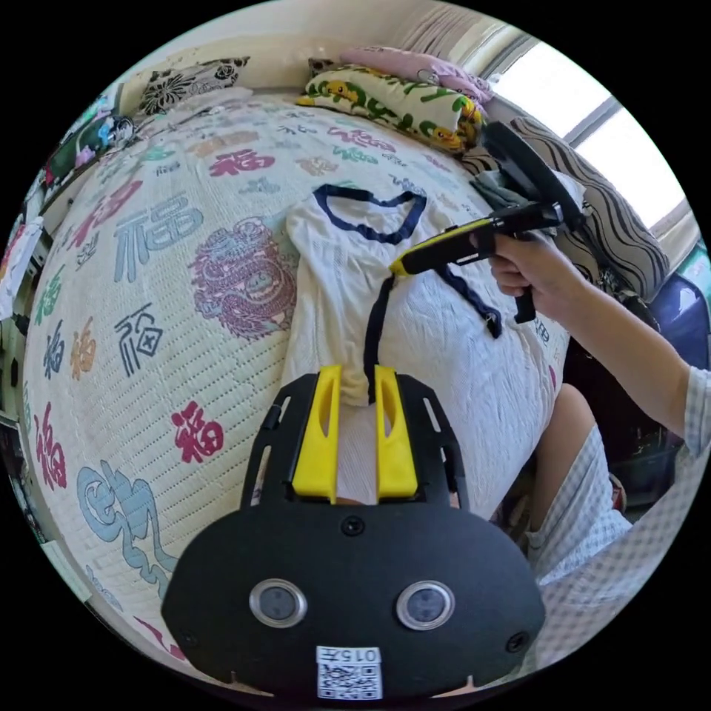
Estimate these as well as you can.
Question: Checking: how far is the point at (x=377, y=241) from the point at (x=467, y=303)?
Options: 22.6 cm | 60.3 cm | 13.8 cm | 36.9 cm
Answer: 13.8 cm

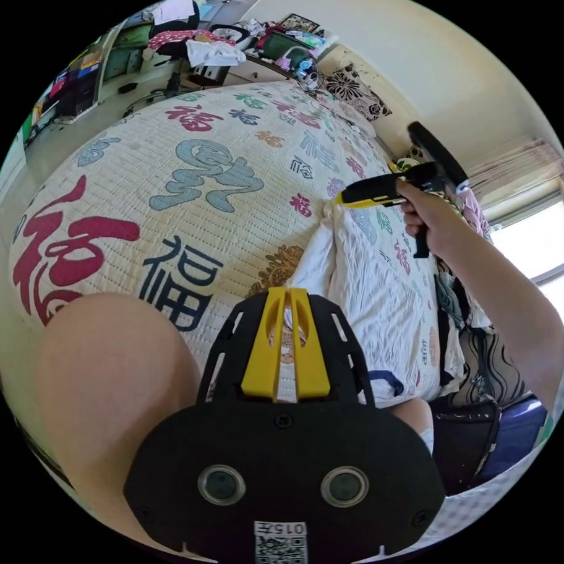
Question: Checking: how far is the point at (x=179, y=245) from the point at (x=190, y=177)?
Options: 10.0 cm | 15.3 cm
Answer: 10.0 cm

